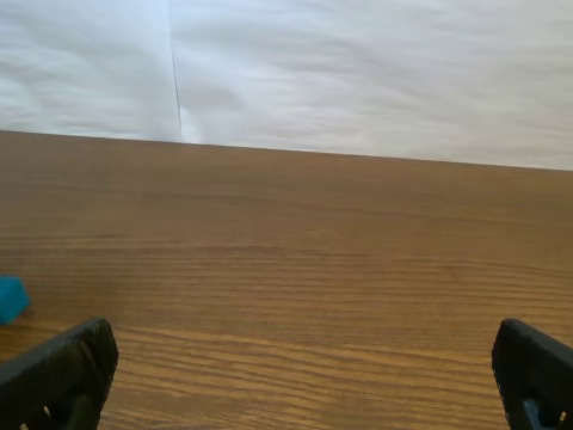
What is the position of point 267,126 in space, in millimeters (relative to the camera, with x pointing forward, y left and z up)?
(621, 29, 140)

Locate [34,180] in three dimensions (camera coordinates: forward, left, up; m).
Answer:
(0.528, 0.332, 0.045)

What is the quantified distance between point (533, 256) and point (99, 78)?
2.108ft

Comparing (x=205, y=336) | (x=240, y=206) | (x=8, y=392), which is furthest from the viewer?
(x=240, y=206)

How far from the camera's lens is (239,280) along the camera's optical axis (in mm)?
372

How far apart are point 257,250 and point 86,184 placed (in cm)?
26.9

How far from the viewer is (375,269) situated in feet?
1.27

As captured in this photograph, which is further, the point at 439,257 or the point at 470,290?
the point at 439,257

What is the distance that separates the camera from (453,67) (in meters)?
0.54

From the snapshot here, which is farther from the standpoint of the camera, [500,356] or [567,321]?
[567,321]

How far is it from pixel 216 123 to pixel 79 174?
0.21 meters

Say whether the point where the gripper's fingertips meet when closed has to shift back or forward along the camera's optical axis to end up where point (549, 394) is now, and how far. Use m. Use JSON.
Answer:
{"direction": "back", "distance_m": 0.027}

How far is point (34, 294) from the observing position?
35.1 cm

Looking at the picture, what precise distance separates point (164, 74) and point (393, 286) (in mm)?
460

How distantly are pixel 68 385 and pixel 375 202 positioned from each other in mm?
452

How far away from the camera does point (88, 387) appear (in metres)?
0.09

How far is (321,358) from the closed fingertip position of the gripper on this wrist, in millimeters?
215

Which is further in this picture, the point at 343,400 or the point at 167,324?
the point at 167,324

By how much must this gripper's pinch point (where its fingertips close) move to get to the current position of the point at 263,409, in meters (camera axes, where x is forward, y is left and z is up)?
(0.164, 0.020, -0.100)

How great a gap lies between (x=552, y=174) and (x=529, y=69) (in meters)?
0.17

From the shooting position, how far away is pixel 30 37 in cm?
59.4

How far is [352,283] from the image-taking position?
37.1 cm

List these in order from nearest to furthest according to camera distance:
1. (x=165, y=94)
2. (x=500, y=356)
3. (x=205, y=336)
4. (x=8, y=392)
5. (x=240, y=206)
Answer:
(x=8, y=392), (x=500, y=356), (x=205, y=336), (x=240, y=206), (x=165, y=94)

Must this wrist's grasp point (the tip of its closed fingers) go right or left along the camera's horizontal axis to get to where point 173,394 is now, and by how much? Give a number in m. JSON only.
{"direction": "left", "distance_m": 0.082}

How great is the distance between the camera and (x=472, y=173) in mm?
584

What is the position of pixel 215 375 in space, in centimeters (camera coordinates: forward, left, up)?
(28.5, 5.1, -11.7)

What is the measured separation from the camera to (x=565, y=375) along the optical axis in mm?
69
